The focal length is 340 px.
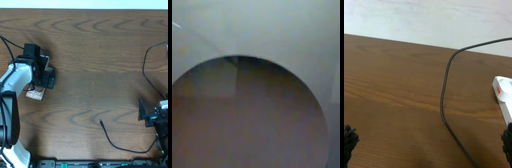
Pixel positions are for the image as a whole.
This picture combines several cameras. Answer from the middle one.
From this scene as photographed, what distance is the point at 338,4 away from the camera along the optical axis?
81 millimetres

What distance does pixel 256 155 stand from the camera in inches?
3.56

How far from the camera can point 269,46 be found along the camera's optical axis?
3.29 inches

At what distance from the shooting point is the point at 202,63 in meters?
0.085

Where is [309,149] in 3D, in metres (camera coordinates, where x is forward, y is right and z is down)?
(0.090, 0.014, 0.017)

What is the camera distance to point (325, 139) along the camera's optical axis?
8.9 centimetres

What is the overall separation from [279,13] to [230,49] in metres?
0.015

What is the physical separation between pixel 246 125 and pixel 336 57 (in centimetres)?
2.9

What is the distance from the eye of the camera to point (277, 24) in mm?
82

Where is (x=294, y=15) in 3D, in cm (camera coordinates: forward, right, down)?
(8.2, 0.9, -1.6)

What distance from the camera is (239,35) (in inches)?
3.27

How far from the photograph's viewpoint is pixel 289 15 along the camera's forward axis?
0.082m

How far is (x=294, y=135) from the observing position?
8.9 centimetres

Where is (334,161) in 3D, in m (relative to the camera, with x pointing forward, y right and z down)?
(0.090, 0.021, 0.021)
